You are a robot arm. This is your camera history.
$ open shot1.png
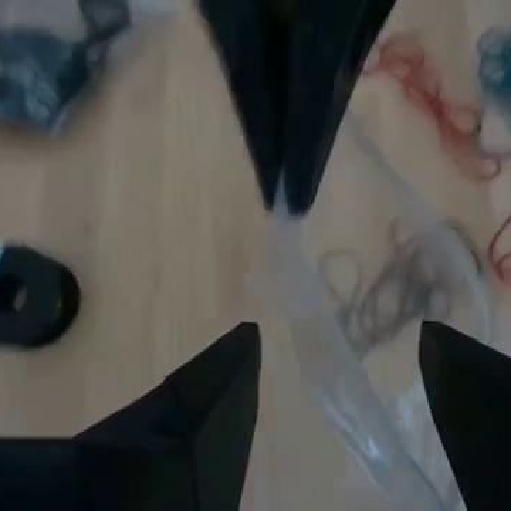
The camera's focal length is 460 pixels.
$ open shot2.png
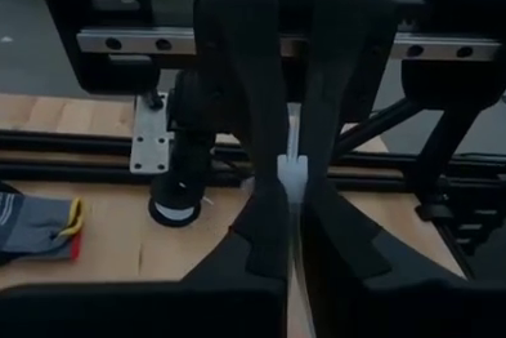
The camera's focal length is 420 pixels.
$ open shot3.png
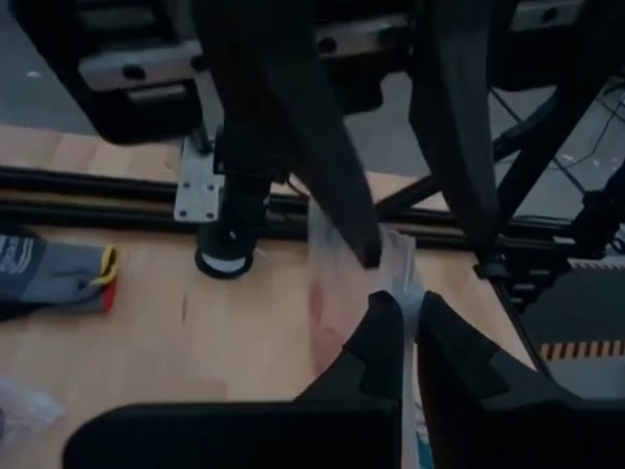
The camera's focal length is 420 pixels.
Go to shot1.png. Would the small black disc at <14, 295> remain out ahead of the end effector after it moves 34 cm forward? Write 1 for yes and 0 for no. 0
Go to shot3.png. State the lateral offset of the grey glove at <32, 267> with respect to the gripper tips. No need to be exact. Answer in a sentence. Centering the tool tip on the grey glove at <32, 267> calls for a sideways translation of 34 cm left.
